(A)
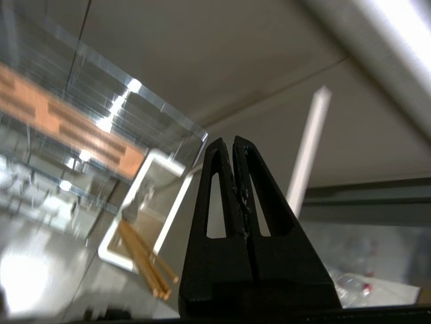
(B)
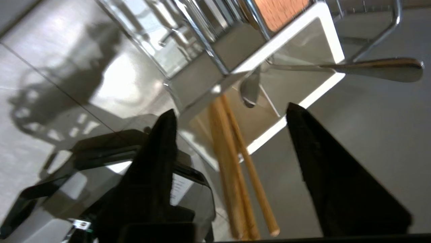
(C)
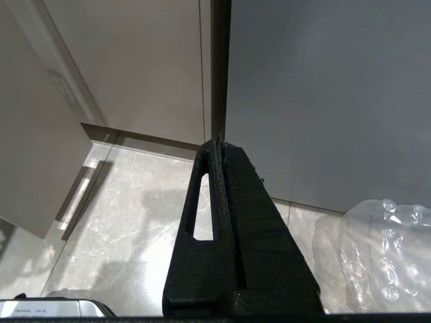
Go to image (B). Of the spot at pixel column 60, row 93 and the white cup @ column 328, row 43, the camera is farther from the spot at pixel column 60, row 93.
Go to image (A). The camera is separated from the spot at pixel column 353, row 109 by 48 cm.
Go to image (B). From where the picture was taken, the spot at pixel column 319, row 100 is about 26 cm away.
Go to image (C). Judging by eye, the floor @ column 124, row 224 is 84 cm from the camera.
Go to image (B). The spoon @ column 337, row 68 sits 21 cm from the camera.
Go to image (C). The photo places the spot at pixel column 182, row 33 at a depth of 53 cm.
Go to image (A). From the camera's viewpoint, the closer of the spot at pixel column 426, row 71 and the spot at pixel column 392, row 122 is the spot at pixel column 426, row 71.
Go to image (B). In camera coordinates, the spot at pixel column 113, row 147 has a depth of 74 cm.
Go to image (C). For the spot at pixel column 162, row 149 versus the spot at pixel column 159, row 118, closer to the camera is the spot at pixel column 159, row 118.
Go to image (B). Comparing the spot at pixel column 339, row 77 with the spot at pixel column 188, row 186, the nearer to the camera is the spot at pixel column 339, row 77.
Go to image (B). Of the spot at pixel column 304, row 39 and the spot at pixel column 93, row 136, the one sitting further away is the spot at pixel column 93, row 136.
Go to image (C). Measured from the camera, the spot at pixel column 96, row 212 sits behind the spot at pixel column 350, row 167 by 20 cm.
